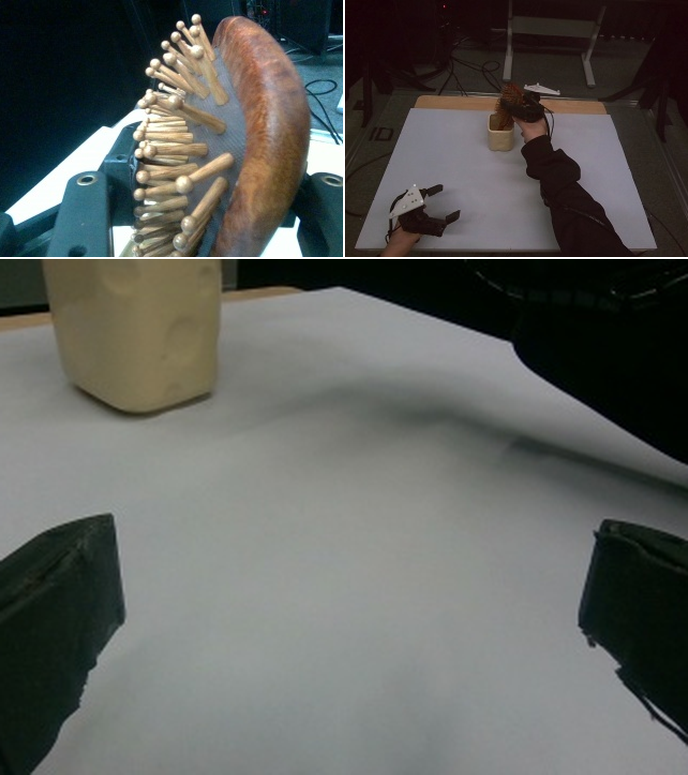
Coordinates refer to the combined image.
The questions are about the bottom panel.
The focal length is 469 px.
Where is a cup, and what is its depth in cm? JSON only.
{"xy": [136, 329], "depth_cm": 25.8}
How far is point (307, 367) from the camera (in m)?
0.41
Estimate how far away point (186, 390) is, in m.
0.31
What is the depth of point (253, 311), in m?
0.52
